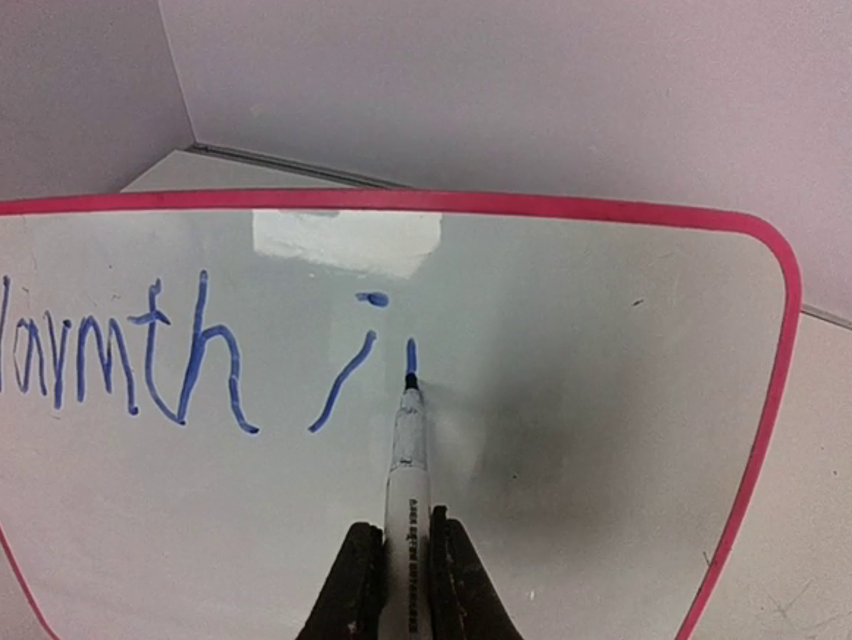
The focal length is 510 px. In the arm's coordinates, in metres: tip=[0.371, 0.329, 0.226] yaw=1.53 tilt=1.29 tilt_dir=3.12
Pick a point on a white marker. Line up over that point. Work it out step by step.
White marker: pixel (405, 617)
Spot straight below the gripper: (413, 541)
Offset right in the picture ≈ -0.001 m
Offset up in the picture ≈ -0.018 m
Picture right, in the arm's axes = (cos(yaw), sin(yaw)) = (cos(1.53), sin(1.53)) = (0.041, 0.999)
Picture up, in the arm's axes = (-sin(yaw), cos(yaw)) = (-0.999, 0.041)
Move = offset right * picture right + offset up * picture up = -0.001 * (0.041, 0.999) + (-0.018) * (-0.999, 0.041) = (0.018, -0.002) m
New position = tip + move = (0.371, 0.329) + (0.018, -0.002) = (0.389, 0.327) m
Length of the move = sqrt(0.018^2 + (-0.002)^2) = 0.018 m
Lined up before moving (within 0.02 m)? 0.018 < 0.02, so yes
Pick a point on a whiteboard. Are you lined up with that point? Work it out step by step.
Whiteboard: pixel (176, 496)
Spot straight below the gripper: (413, 541)
Offset right in the picture ≈ -0.090 m
Offset up in the picture ≈ 0.035 m
Picture right, in the arm's axes = (cos(yaw), sin(yaw)) = (cos(1.53), sin(1.53)) = (0.041, 0.999)
Picture up, in the arm's axes = (-sin(yaw), cos(yaw)) = (-0.999, 0.041)
Move = offset right * picture right + offset up * picture up = -0.090 * (0.041, 0.999) + 0.035 * (-0.999, 0.041) = (-0.039, -0.088) m
New position = tip + move = (0.371, 0.329) + (-0.039, -0.088) = (0.332, 0.241) m
Length of the move = sqrt((-0.039)^2 + (-0.088)^2) = 0.096 m
Lined up (within 0.02 m)? 0.096 >= 0.02, so no
